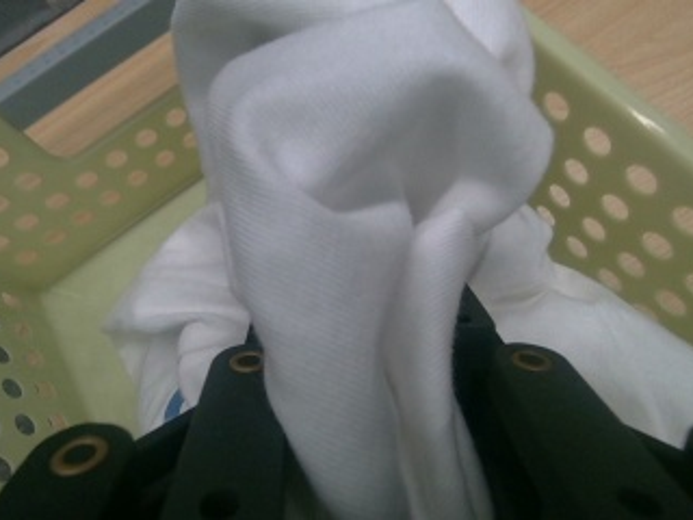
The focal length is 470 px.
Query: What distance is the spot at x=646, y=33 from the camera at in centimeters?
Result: 21.9
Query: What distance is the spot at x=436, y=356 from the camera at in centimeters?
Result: 7.5
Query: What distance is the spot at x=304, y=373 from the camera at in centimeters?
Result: 6.3
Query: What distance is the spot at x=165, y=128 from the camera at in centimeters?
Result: 19.1
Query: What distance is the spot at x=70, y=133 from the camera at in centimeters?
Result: 24.7
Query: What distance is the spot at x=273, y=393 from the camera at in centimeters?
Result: 6.6
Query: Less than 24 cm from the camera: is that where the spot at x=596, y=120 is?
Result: Yes
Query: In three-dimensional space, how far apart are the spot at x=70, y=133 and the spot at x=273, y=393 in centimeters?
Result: 24.6
